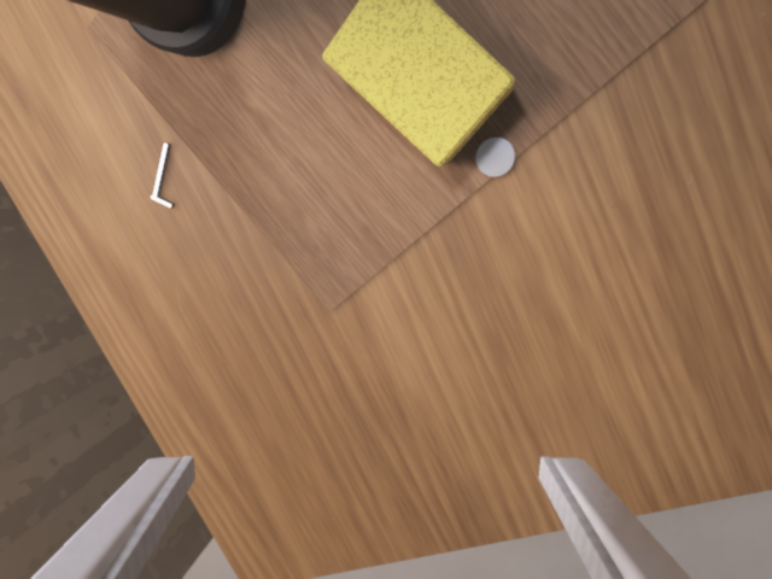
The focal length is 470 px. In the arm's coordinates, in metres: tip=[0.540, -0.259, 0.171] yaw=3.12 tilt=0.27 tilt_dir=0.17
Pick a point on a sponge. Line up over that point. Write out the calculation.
Sponge: at (420, 72)
Where the gripper would land: (469, 237)
Offset right in the image ~ -0.031 m
Offset up in the image ~ 0.100 m
Image right, in the arm's axes = (cos(yaw), sin(yaw)) = (cos(3.12), sin(3.12)) = (-1.000, 0.022)
Image up, in the arm's axes = (-sin(yaw), cos(yaw)) = (-0.022, -1.000)
Move = offset right * image right + offset up * image up = -0.031 * (-1.000, 0.022) + 0.100 * (-0.022, -1.000) = (0.029, -0.101) m
Goal = tip + move = (0.540, -0.259) + (0.029, -0.101) = (0.569, -0.360) m
Length of the move = sqrt(0.029**2 + (-0.101)**2) = 0.105 m
Lined up before moving (within 0.02 m)? 0.105 >= 0.02, so no
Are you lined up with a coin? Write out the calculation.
Coin: at (495, 157)
Where the gripper would land: (469, 237)
Offset right in the image ~ 0.014 m
Offset up in the image ~ 0.054 m
Image right, in the arm's axes = (cos(yaw), sin(yaw)) = (cos(3.12), sin(3.12)) = (-1.000, 0.022)
Image up, in the arm's axes = (-sin(yaw), cos(yaw)) = (-0.022, -1.000)
Move = offset right * image right + offset up * image up = 0.014 * (-1.000, 0.022) + 0.054 * (-0.022, -1.000) = (-0.015, -0.054) m
Goal = tip + move = (0.540, -0.259) + (-0.015, -0.054) = (0.525, -0.313) m
Length of the move = sqrt((-0.015)**2 + (-0.054)**2) = 0.056 m
Lined up (within 0.02 m)? 0.056 >= 0.02, so no
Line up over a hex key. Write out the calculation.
Hex key: at (161, 177)
Where the gripper would land: (469, 237)
Offset right in the image ~ -0.241 m
Offset up in the image ~ 0.033 m
Image right, in the arm's axes = (cos(yaw), sin(yaw)) = (cos(3.12), sin(3.12)) = (-1.000, 0.022)
Image up, in the arm's axes = (-sin(yaw), cos(yaw)) = (-0.022, -1.000)
Move = offset right * image right + offset up * image up = -0.241 * (-1.000, 0.022) + 0.033 * (-0.022, -1.000) = (0.240, -0.038) m
Goal = tip + move = (0.540, -0.259) + (0.240, -0.038) = (0.780, -0.297) m
Length of the move = sqrt(0.240**2 + (-0.038)**2) = 0.243 m
Lined up before moving (within 0.02 m)? 0.243 >= 0.02, so no
